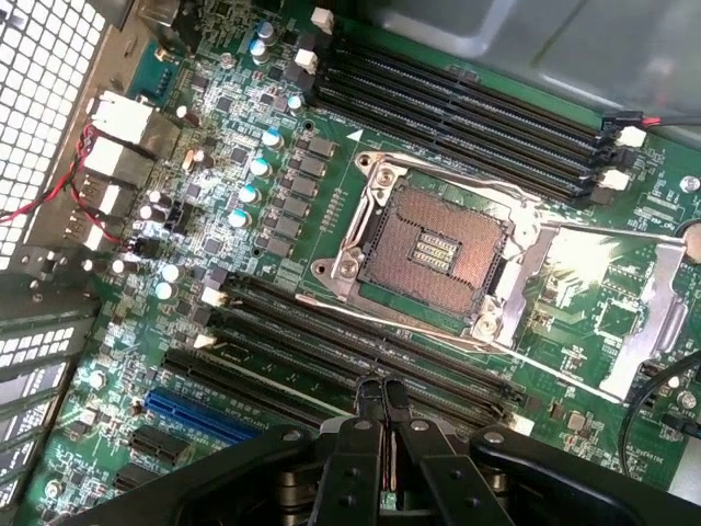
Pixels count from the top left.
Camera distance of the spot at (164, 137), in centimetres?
I'd estimate 20.0cm.
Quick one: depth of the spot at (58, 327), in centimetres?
18.7cm.
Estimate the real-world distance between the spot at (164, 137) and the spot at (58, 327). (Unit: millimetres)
Best guess: 97mm.
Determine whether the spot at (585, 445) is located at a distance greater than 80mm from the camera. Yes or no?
Yes
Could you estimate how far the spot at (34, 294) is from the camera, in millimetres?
Approximately 190mm.
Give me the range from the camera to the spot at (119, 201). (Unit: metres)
It's 0.201m away.
